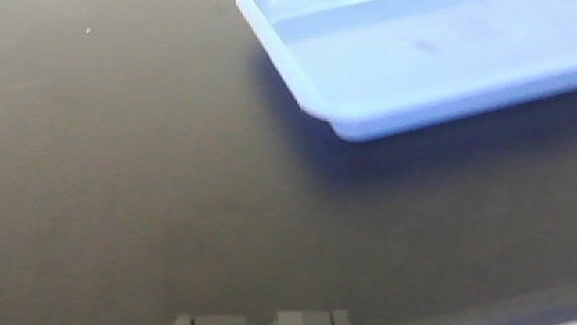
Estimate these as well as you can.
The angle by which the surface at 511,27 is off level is 1 deg.
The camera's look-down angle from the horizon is 34 deg.
